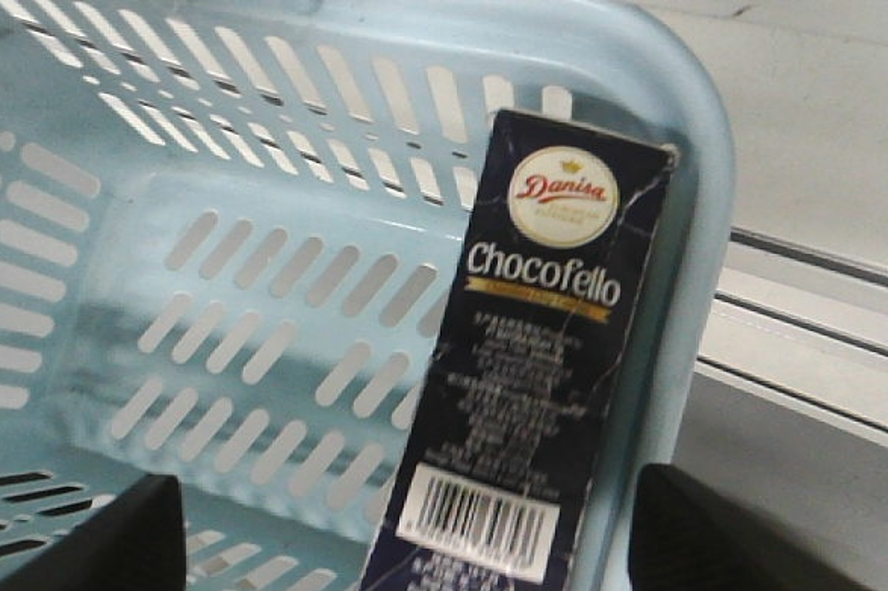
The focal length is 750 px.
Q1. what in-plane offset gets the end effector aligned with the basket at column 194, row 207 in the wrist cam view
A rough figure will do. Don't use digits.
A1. ten centimetres left, zero centimetres up

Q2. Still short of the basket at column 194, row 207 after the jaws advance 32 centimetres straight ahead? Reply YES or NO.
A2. NO

